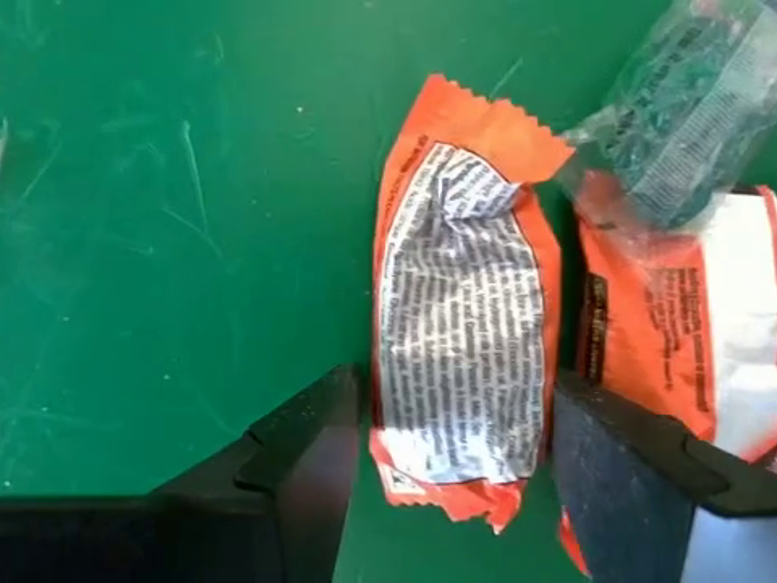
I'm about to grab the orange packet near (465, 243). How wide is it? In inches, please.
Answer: It measures about 1.3 inches.
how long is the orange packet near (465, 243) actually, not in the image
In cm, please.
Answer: Somewhere around 8.0 centimeters.
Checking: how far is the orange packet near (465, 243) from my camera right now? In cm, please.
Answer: The camera is 9.5 centimeters from the orange packet near (465, 243).
